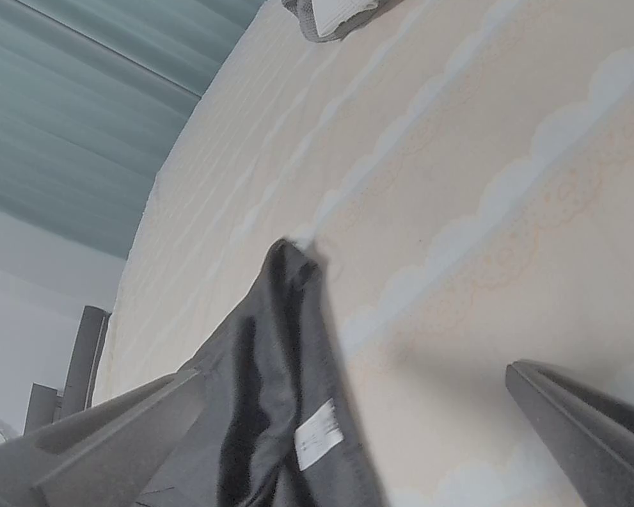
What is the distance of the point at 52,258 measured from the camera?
7.027 feet

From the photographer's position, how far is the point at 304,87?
29.0 centimetres

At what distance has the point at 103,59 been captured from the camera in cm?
131.2

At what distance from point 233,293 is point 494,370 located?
0.21 metres

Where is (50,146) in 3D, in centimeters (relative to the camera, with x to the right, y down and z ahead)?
(-162.5, -58.6, 164.4)

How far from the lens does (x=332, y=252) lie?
0.18 meters

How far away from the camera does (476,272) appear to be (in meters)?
0.11

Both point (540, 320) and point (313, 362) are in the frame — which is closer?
point (540, 320)

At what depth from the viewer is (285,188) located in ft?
0.82

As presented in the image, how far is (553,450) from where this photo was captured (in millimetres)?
63

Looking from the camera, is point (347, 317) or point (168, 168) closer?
point (347, 317)

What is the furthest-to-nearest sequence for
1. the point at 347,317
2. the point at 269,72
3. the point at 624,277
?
the point at 269,72
the point at 347,317
the point at 624,277

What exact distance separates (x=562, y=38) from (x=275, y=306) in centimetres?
18.7

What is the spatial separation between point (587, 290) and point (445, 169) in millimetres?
75

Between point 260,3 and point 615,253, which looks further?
point 260,3

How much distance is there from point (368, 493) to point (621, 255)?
0.12m

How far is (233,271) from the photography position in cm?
28.2

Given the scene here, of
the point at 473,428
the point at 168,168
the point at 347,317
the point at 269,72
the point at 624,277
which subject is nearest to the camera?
the point at 624,277

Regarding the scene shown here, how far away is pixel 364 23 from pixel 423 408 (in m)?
0.28

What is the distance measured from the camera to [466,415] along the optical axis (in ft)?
0.31

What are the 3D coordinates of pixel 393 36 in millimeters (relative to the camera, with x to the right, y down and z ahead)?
(51, -149, 195)

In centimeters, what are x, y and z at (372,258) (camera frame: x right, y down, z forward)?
(2.5, 0.3, 15.1)

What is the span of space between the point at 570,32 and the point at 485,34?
0.152ft
